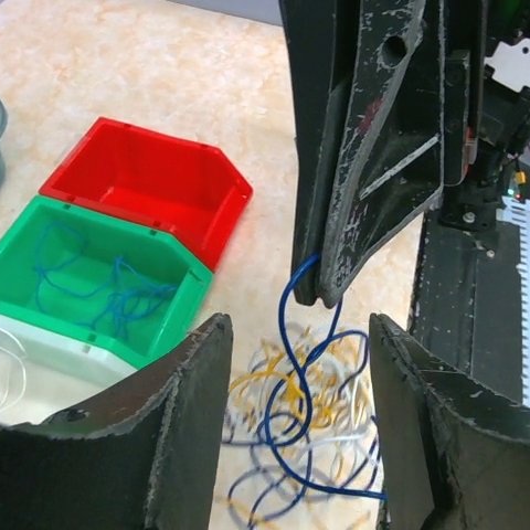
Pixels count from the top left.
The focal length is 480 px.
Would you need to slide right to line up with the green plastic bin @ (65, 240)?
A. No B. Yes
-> A
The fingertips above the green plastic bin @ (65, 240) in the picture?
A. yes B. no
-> B
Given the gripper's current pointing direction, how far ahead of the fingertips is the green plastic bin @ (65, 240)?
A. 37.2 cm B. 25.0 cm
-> B
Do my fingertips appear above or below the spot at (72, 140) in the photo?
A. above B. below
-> B
